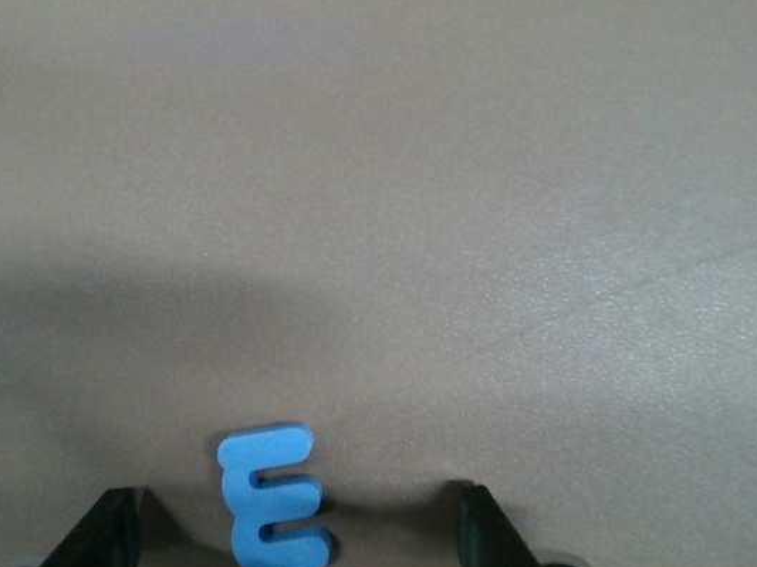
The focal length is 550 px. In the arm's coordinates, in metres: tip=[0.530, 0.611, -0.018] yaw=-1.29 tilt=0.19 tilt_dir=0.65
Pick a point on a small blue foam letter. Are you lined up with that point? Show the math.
Small blue foam letter: at (267, 553)
Where the gripper would land: (299, 493)
Error right in the picture: about -0.006 m
Error up in the picture: about -0.009 m
Picture right, in the arm's axes = (cos(yaw), sin(yaw)) = (cos(-1.29), sin(-1.29)) = (0.277, -0.961)
Picture up, in the arm's axes = (-sin(yaw), cos(yaw)) = (0.961, 0.277)
Move = error right * picture right + error up * picture up = -0.006 * (0.277, -0.961) + (-0.009) * (0.961, 0.277) = (-0.010, 0.003) m
New position = tip + move = (0.530, 0.611) + (-0.010, 0.003) = (0.520, 0.614) m
Length of the move = sqrt((-0.010)^2 + 0.003^2) = 0.010 m
Lined up (within 0.02 m)? 0.010 < 0.02, so yes
